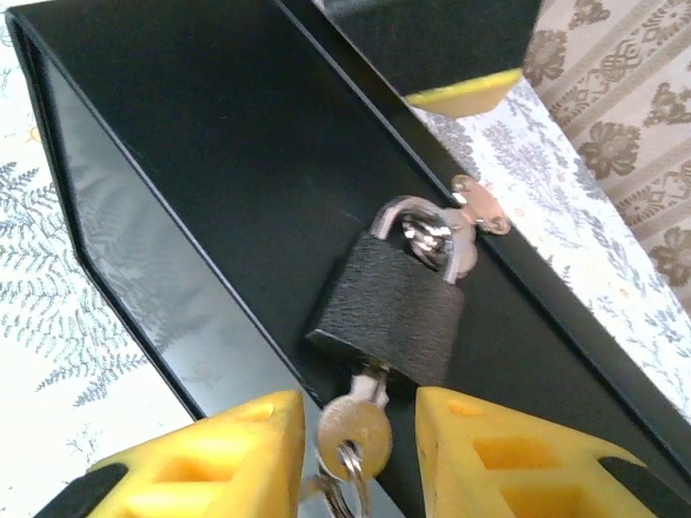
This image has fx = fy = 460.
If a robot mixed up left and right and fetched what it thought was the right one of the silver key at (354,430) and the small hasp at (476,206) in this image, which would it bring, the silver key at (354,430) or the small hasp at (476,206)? The silver key.
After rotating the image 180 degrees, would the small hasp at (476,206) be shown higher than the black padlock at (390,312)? No.
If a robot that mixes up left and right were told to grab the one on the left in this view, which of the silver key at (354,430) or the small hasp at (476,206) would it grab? The small hasp.
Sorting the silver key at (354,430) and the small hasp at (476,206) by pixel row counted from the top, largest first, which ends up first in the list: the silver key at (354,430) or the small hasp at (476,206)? The silver key.
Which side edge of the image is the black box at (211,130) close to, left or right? Left.
